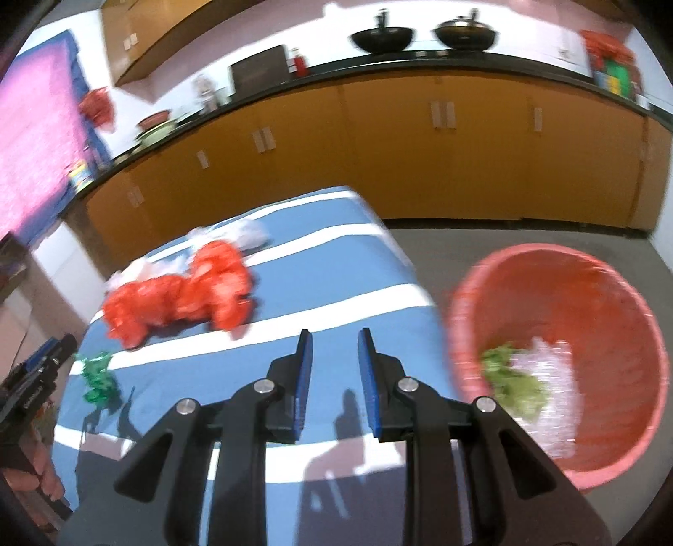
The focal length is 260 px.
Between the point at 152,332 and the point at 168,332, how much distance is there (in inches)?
1.46

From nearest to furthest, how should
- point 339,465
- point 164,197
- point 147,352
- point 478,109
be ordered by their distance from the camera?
point 339,465
point 147,352
point 478,109
point 164,197

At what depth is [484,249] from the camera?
97.0 cm

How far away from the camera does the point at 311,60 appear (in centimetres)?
112.7

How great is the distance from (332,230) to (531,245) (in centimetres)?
26.5

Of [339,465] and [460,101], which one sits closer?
[339,465]

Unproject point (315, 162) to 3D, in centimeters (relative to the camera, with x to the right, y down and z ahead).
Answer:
(-8.6, -48.8, 105.6)

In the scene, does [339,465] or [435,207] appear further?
[435,207]

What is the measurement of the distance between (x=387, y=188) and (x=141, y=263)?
3.261 feet

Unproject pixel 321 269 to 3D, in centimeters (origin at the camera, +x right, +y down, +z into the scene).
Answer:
(-1.6, -0.5, 29.4)

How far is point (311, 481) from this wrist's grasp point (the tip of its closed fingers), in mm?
103

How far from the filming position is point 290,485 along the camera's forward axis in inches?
5.07

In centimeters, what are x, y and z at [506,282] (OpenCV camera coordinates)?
(20.3, 1.0, 25.8)

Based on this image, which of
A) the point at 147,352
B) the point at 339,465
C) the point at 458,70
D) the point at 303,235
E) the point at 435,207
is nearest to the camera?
the point at 339,465

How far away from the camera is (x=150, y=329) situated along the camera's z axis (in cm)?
28.2

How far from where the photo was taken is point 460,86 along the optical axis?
67.8 centimetres

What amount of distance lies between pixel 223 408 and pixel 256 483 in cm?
3.0

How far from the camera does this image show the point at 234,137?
103.6cm

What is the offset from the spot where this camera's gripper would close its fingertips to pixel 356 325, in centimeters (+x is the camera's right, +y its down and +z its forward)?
(1.8, 0.9, 9.7)

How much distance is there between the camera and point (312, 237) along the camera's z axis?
349 mm

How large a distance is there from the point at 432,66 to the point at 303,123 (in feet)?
1.89

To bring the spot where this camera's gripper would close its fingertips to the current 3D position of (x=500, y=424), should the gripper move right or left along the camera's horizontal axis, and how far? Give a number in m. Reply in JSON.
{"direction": "right", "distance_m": 0.048}

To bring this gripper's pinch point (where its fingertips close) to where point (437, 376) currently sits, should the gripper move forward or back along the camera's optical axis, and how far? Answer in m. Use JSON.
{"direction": "forward", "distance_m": 0.042}

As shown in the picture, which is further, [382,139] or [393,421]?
[382,139]

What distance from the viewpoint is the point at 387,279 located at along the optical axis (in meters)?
0.26

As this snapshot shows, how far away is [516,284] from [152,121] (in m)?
2.21

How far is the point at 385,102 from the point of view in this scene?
0.81 metres
